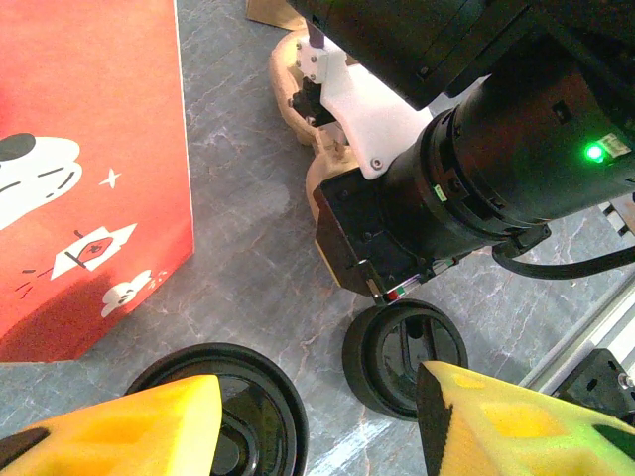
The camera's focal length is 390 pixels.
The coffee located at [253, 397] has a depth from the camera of 17.5 centimetres.
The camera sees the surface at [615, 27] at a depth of 8.3 centimetres.
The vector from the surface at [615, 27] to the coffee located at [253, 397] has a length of 17.4 centimetres.
